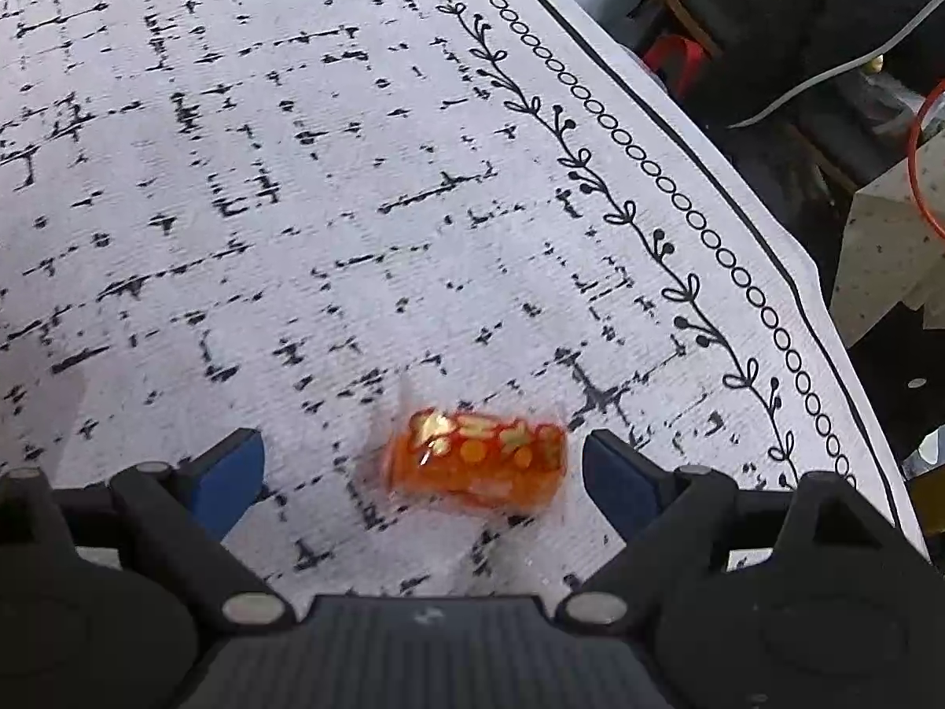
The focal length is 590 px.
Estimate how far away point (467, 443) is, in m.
0.146
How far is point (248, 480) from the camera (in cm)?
12.1
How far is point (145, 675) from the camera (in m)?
0.045
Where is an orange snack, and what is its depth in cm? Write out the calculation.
Pixel: (476, 462)
Edges: (386, 447), (564, 472)
Span in pixels = sqrt((564 - 386)^2 + (472 - 447)^2) = 180 px
Real span: about 4.8 cm
Distance = focal length * real span / span in pixels = 590 * 4.8 / 180 = 15.7 cm
